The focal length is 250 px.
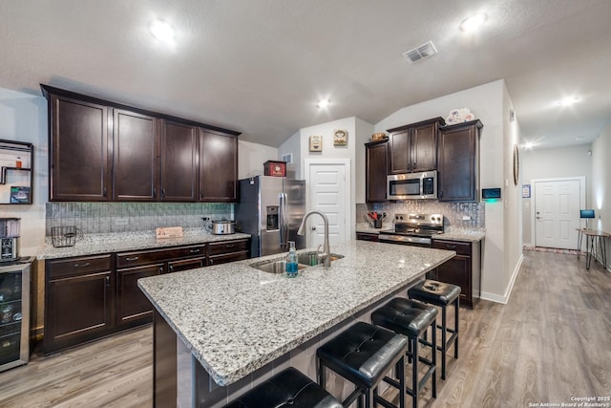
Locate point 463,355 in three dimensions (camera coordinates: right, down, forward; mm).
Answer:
(1387, 1332, 2184)

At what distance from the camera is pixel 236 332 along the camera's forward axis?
859 millimetres

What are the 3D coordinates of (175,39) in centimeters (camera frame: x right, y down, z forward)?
(-114, -144, 218)

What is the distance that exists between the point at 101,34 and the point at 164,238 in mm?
2227

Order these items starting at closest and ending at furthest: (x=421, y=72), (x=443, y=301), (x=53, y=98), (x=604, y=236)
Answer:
(x=443, y=301) < (x=53, y=98) < (x=421, y=72) < (x=604, y=236)

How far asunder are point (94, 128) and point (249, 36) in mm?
1977

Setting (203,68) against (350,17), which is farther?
(203,68)

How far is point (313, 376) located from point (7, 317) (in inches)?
106

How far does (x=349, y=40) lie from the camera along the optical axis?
2420 mm

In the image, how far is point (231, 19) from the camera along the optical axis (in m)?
2.07

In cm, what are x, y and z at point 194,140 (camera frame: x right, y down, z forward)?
(-156, -88, 349)

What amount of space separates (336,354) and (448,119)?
3.68 metres

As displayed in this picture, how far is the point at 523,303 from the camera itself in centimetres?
329

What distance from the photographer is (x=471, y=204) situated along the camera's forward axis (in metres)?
3.60

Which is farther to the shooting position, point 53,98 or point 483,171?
point 483,171

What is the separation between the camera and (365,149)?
4.47m

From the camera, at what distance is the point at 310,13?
2088 millimetres

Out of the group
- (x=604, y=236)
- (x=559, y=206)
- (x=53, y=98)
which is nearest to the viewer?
(x=53, y=98)

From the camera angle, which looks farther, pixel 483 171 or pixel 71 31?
pixel 483 171

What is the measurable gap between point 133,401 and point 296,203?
9.21ft

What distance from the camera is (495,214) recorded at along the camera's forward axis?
3340mm

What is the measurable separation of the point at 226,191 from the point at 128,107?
5.15ft

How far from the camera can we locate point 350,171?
13.9 feet
